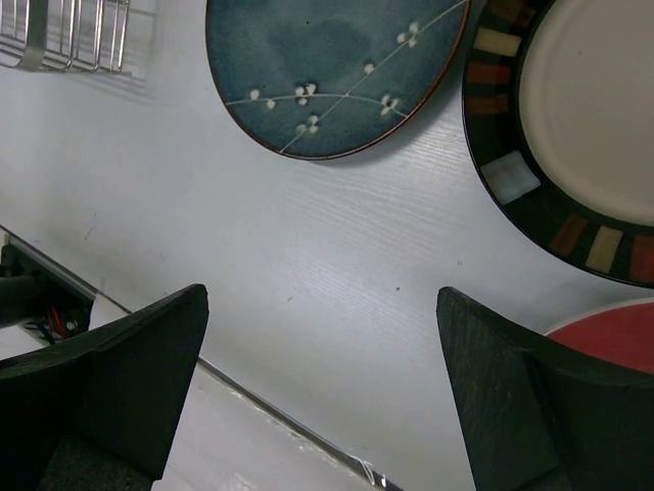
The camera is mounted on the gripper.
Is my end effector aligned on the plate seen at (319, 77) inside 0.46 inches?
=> no
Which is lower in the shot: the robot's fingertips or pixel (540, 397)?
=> pixel (540, 397)
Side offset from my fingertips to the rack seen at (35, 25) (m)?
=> left by 0.227
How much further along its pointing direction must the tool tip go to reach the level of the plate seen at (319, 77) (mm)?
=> 213
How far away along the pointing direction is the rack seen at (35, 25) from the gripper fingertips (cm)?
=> 24.1
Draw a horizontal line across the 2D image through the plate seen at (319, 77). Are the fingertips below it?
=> yes
